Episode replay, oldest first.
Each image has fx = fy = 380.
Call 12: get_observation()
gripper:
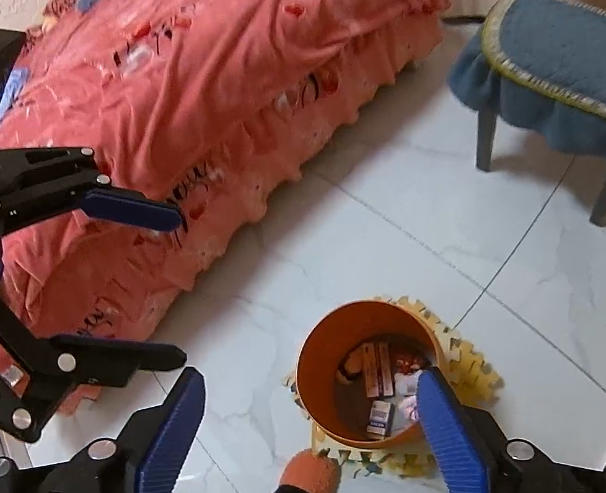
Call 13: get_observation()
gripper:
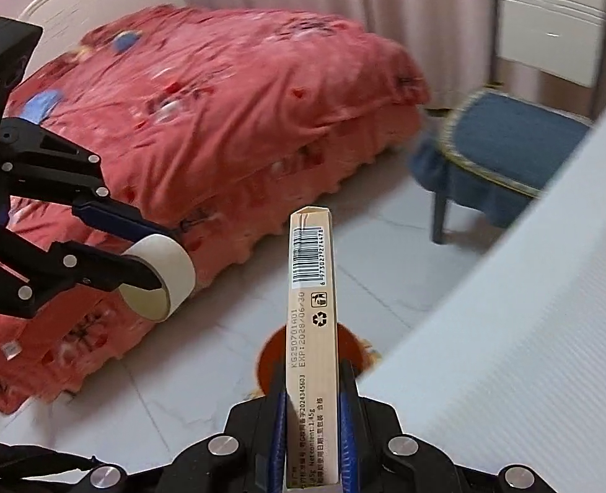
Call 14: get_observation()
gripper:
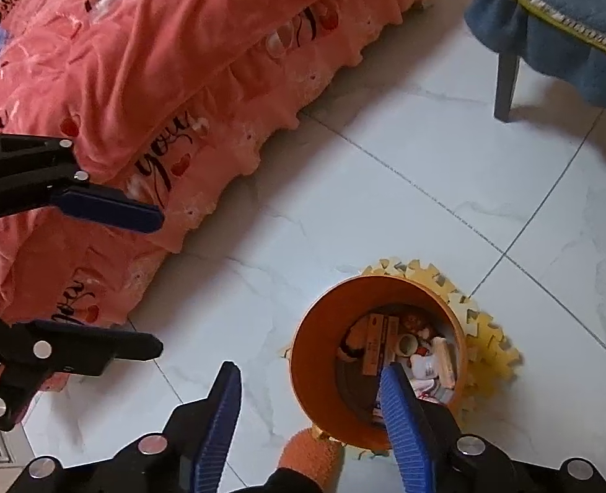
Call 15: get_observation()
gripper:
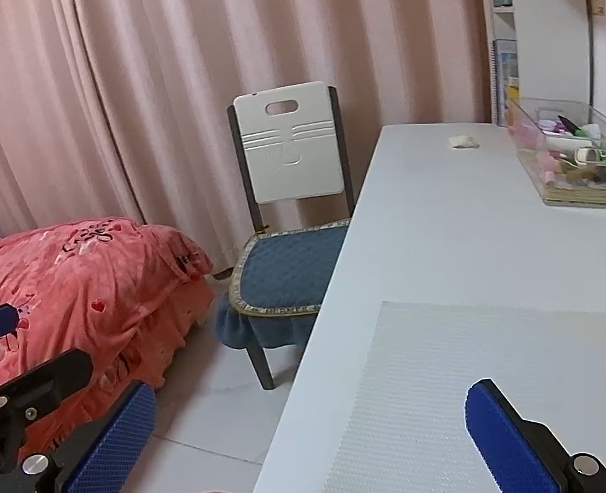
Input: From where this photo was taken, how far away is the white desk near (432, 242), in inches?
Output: 23.4 inches
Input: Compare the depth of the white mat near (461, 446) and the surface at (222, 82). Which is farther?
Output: The surface at (222, 82)
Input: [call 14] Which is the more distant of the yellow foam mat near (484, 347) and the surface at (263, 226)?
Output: The surface at (263, 226)
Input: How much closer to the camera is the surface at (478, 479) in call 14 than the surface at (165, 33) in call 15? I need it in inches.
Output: 47.8 inches
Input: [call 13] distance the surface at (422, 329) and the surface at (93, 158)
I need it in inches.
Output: 10.8 inches
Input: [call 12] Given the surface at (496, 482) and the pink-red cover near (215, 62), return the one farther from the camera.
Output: The pink-red cover near (215, 62)
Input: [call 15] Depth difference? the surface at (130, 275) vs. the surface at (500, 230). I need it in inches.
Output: 22.9 inches
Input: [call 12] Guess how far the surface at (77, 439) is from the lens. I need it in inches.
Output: 40.7 inches
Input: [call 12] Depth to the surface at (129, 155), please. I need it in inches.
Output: 27.7 inches
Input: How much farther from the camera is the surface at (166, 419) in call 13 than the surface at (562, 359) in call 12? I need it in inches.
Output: 13.6 inches
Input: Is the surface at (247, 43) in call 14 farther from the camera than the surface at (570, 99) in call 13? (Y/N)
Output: N
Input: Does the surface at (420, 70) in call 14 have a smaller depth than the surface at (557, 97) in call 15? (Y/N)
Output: N
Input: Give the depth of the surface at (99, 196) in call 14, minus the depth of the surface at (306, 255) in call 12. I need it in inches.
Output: -34.0 inches
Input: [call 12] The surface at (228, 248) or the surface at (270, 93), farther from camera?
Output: The surface at (228, 248)
